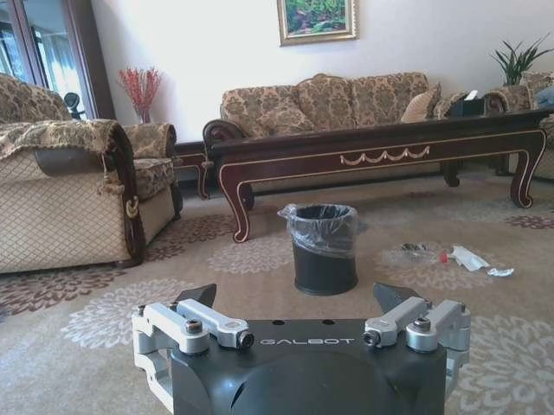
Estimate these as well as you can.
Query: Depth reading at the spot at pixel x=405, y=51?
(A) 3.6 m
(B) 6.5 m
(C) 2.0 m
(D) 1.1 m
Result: A
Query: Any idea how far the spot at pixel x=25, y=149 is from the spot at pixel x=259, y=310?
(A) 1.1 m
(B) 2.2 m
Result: A
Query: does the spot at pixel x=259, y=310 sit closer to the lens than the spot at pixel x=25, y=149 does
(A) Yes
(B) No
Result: A
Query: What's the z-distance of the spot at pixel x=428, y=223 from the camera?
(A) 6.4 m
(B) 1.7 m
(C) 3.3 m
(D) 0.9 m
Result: B
